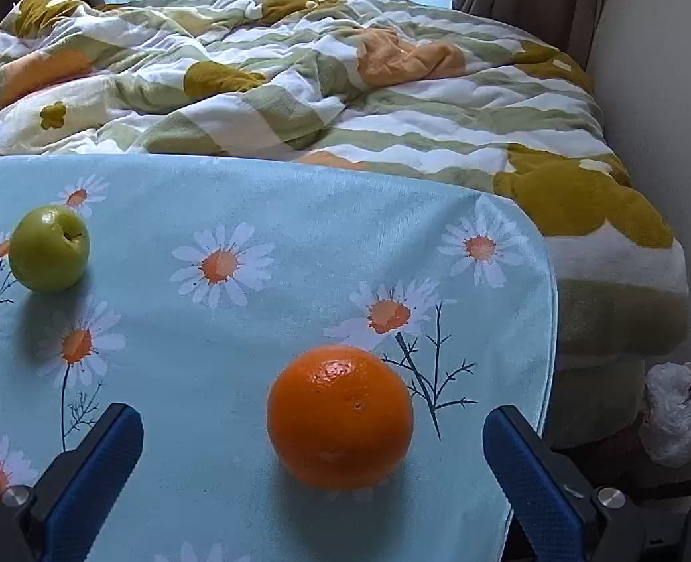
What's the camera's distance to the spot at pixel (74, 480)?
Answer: Roughly 6.6 centimetres
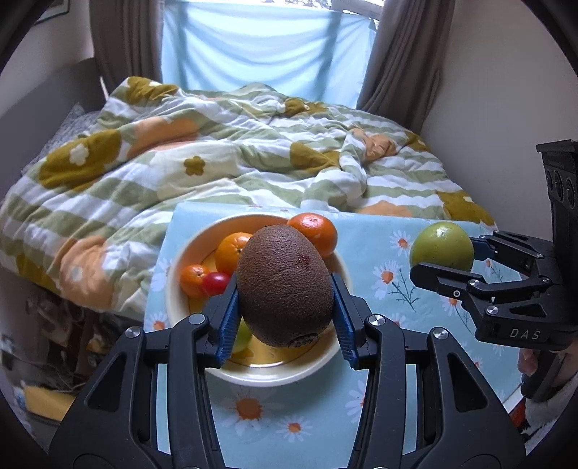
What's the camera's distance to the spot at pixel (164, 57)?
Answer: Roughly 94.0 centimetres
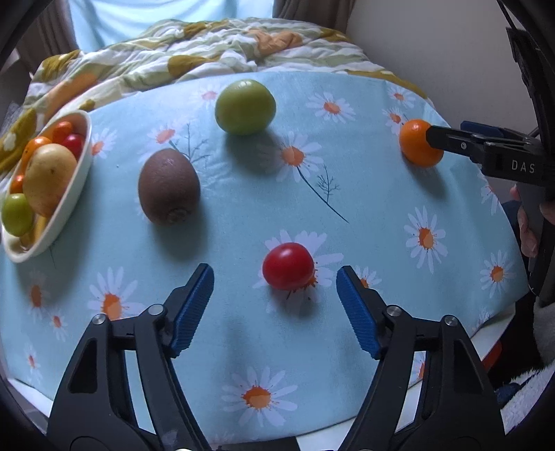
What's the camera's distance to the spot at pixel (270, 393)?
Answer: Roughly 11.2 centimetres
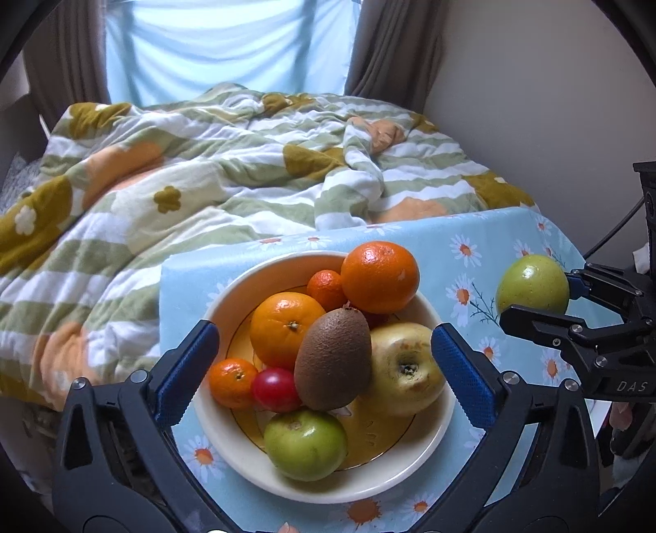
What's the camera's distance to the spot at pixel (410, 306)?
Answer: Roughly 21.0 centimetres
